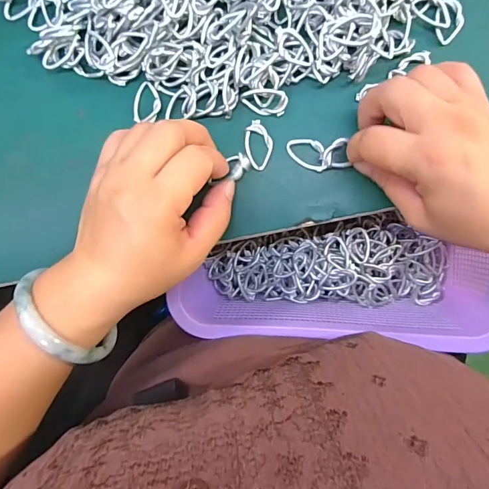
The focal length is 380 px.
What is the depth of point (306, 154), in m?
0.260
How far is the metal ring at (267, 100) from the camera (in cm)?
26.4
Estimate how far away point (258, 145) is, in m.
0.265
